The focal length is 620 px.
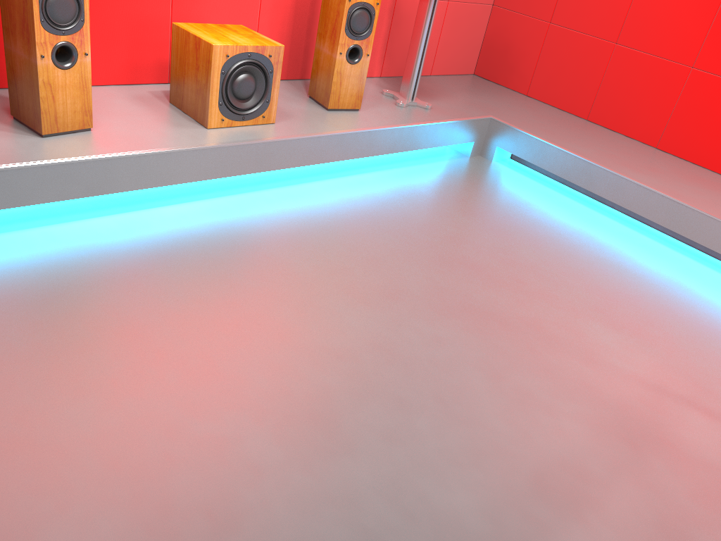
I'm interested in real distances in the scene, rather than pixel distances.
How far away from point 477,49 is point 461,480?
3.78 meters

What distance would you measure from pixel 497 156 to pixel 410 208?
1.12 m

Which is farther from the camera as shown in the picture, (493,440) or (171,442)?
(493,440)

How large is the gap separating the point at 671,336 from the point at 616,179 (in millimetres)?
1139

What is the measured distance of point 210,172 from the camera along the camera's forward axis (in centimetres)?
262

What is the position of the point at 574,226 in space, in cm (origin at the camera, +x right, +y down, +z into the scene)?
(110, -23, 322)

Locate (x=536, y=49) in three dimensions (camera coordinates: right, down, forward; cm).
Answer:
(122, -154, 434)

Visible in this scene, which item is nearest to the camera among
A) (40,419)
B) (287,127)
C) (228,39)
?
(40,419)

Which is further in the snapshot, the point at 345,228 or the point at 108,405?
the point at 345,228

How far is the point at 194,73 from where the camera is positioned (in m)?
2.69

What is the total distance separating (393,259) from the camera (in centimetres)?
256

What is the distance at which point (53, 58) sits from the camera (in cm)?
221

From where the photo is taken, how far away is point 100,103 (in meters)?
2.73

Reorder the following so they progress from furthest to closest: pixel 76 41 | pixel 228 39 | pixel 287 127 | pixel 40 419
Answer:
pixel 287 127, pixel 228 39, pixel 76 41, pixel 40 419

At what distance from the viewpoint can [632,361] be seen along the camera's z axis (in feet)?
7.38

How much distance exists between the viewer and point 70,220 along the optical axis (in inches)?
92.1

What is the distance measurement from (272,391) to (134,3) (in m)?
2.06

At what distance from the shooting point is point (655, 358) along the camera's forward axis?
2294 millimetres

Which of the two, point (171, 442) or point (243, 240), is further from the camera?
point (243, 240)

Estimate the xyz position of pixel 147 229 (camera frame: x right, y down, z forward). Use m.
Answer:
(-0.82, -0.16, 2.39)

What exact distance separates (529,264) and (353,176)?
103 centimetres

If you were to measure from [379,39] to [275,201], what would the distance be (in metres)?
1.70

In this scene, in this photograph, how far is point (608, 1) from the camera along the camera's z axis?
391 cm
